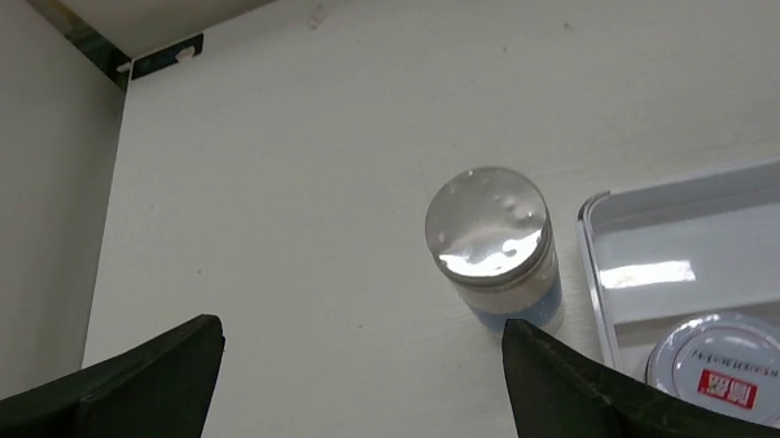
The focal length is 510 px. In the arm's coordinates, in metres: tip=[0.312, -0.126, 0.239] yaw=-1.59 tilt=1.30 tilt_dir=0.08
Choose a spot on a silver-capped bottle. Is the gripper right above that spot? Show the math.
Silver-capped bottle: at (489, 237)
Spot straight below the gripper: (479, 418)
Gap right in the image ~ 0.032 m
Gap up in the image ~ 0.062 m
Image right, in the arm's axes = (cos(yaw), sin(yaw)) = (cos(-1.59), sin(-1.59)) = (-0.019, -1.000)
Image up, in the arm's axes = (-sin(yaw), cos(yaw)) = (1.000, -0.019)
Move = gap right * image right + gap up * image up = 0.032 * (-0.019, -1.000) + 0.062 * (1.000, -0.019) = (0.061, -0.033) m
Target = tip + move = (0.312, -0.126) + (0.061, -0.033) = (0.373, -0.159) m
Length of the move = sqrt(0.061**2 + (-0.033)**2) = 0.069 m
Lined up (within 0.02 m)? 0.069 >= 0.02, so no
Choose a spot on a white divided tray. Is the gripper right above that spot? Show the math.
White divided tray: at (679, 250)
Spot straight below the gripper: (479, 418)
Gap right in the image ~ 0.141 m
Gap up in the image ~ 0.100 m
Image right, in the arm's axes = (cos(yaw), sin(yaw)) = (cos(-1.59), sin(-1.59)) = (-0.019, -1.000)
Image up, in the arm's axes = (-sin(yaw), cos(yaw)) = (1.000, -0.019)
Move = gap right * image right + gap up * image up = 0.141 * (-0.019, -1.000) + 0.100 * (1.000, -0.019) = (0.097, -0.143) m
Target = tip + move = (0.312, -0.126) + (0.097, -0.143) = (0.409, -0.269) m
Length of the move = sqrt(0.097**2 + (-0.143)**2) = 0.173 m
Lined up (within 0.02 m)? 0.173 >= 0.02, so no
